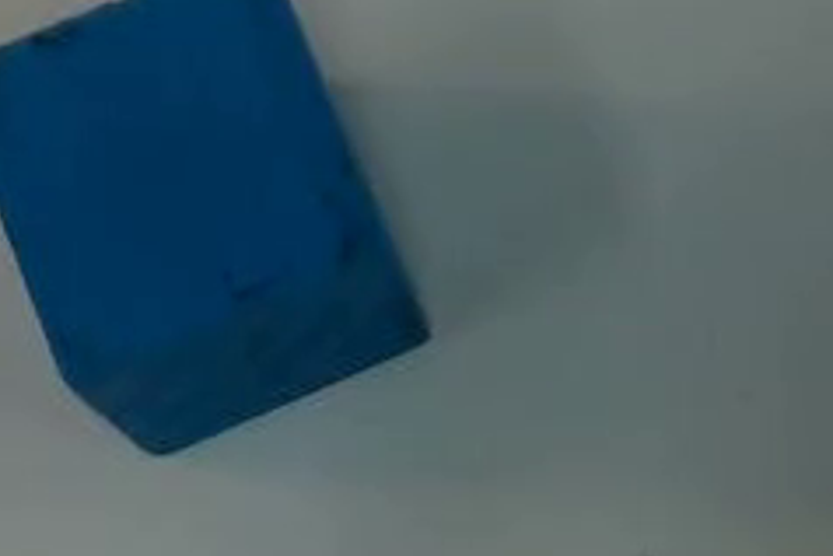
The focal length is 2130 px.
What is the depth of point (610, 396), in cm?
33.7
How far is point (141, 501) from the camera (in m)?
0.34
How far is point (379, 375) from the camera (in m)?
0.34
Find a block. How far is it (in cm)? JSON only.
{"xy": [190, 197], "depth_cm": 29.5}
